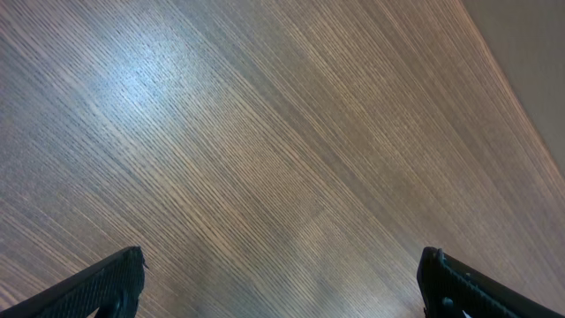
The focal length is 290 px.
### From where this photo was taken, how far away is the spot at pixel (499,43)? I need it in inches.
13.0 inches

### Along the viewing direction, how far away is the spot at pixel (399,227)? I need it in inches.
12.1 inches

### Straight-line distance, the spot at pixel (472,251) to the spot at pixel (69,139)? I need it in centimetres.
42.5 centimetres

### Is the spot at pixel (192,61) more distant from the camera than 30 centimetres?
No

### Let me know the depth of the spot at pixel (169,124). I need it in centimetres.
24.3 centimetres

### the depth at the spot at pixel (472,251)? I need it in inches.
13.2 inches

